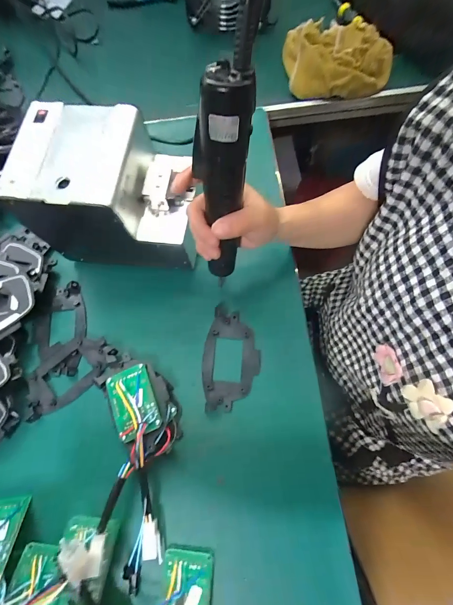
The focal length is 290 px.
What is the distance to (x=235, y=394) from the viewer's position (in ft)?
1.144

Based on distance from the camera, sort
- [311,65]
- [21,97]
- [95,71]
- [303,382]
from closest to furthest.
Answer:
[303,382] → [311,65] → [21,97] → [95,71]

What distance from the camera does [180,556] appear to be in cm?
30.0

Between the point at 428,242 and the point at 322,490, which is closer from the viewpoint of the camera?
the point at 428,242

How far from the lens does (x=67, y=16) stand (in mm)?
542

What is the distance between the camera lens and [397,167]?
0.888 ft

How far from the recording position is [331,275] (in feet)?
1.847

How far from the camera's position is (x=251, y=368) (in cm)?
36.1

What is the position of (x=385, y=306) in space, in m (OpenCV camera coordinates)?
(0.154, 0.004, 0.283)

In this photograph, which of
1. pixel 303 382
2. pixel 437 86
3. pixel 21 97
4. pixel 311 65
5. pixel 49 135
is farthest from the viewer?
pixel 21 97

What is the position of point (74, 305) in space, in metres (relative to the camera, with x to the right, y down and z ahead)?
(-0.207, 0.004, 0.398)

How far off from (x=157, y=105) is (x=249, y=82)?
0.726 meters

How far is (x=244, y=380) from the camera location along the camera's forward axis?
1.167ft

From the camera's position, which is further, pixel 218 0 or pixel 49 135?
pixel 218 0

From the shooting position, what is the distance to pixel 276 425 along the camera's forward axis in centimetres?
37.3

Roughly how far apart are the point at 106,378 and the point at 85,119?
0.292 m

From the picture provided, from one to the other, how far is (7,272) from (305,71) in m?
0.534

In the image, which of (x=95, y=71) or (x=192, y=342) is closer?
(x=192, y=342)

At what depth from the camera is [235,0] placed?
491 mm

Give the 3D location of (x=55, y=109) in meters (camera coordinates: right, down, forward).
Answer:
(-0.182, -0.204, 0.309)

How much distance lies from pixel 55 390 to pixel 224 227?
29.1 centimetres

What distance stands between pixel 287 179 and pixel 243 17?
729 millimetres

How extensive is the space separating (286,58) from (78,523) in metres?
0.703
